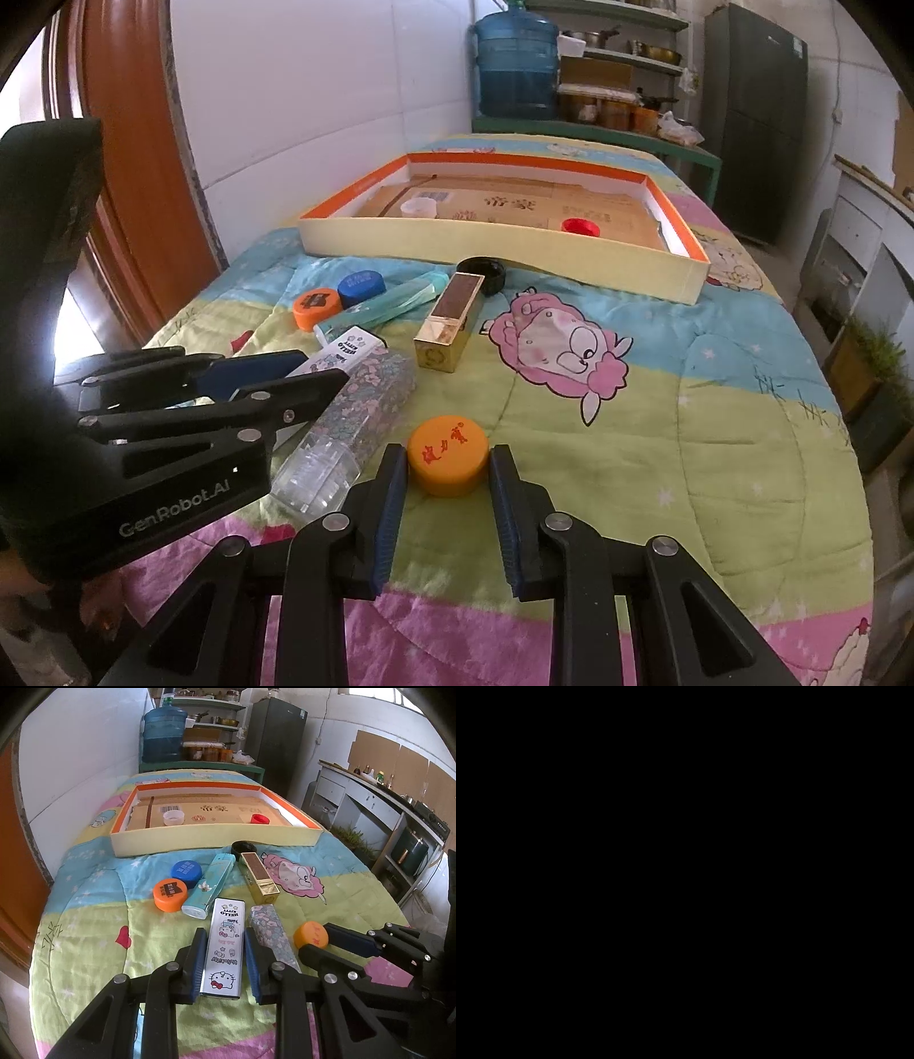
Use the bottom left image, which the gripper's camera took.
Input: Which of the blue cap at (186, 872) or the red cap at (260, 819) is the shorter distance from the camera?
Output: The blue cap.
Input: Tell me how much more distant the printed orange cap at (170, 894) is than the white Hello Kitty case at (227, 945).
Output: About 0.9in.
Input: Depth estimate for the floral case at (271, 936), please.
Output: About 4.6in.
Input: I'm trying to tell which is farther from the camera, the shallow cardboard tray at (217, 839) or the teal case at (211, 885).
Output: The shallow cardboard tray.
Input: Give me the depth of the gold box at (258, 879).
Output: About 6.2in.
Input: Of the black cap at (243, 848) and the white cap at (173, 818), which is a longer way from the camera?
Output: The white cap.
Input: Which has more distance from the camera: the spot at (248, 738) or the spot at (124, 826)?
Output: The spot at (248, 738).
